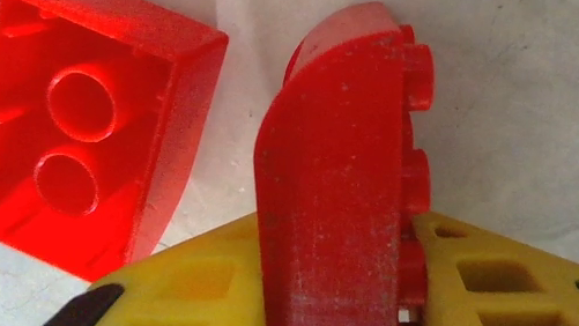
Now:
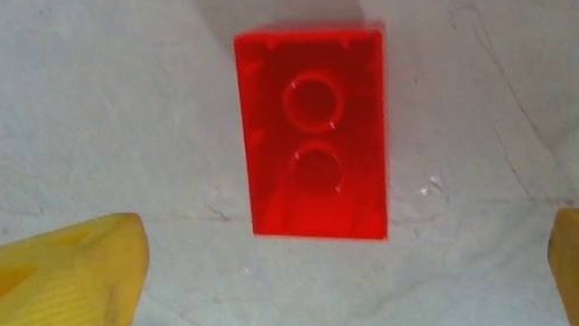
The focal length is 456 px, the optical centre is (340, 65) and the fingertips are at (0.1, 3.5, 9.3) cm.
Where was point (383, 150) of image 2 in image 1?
[146, 196]
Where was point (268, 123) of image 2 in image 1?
[31, 101]
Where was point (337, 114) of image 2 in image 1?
[110, 129]
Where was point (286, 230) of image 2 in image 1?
[9, 239]
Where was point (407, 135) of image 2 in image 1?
[221, 171]
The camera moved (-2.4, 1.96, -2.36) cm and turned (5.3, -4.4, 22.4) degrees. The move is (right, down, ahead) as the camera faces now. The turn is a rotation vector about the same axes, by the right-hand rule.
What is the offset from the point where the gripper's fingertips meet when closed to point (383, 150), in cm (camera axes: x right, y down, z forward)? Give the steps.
Same point in image 1: (146, 196)
Lens distortion: small
Without the rotation = (146, 196) rotated by (-5.3, 4.4, -22.4) degrees = (252, 297)
Disparity in y = 297 - 150 = 147 px
Pixels from centre = 297 - 65 = 232 px
Depth = (focal length * move down - pixels from centre * move ahead) / disparity = (456 * 1.96 - 232 * (-2.36)) / 147 = (893.76 - (-547.52)) / 147 = 1441.28 / 147 = 9.8 cm
Right of the camera = (x - centre x) * depth / focal length = (383 - 340) * 9.8 / 456 = 0.9 cm
Down from the camera = (y - centre y) * depth / focal length = (150 - 65) * 9.8 / 456 = 1.8 cm
Offset = (right, down, depth) - fingertips = (0.9, 1.8, 9.8) - (0.1, 3.5, 9.3) = (0.8, -1.7, 0.5) cm
If I closed now, would that point be between the fingertips? maybe
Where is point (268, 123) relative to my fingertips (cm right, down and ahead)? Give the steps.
Same point in image 1: (31, 101)
Lens distortion: small
Without the rotation = (31, 101) rotated by (-5.3, 4.4, -22.4) degrees = (116, 247)
Disparity in x = 116 - 268 = -152 px
Pixels from centre = 116 - 340 = -224 px
Depth = (focal length * move right - pixels from centre * move ahead) / disparity = (456 * (-2.4) - (-224) * (-2.36)) / (-152) = (-1094.4 - 528.64) / (-152) = -1623.04 / (-152) = 10.7 cm
Right of the camera = (x - centre x) * depth / focal length = (268 - 340) * 10.7 / 456 = -1.7 cm
Down from the camera = (y - centre y) * depth / focal length = (123 - 65) * 10.7 / 456 = 1.4 cm
Offset = (right, down, depth) - fingertips = (-1.7, 1.4, 10.7) - (0.1, 3.5, 9.3) = (-1.8, -2.1, 1.4) cm
If I closed now, would that point be between the fingertips? no
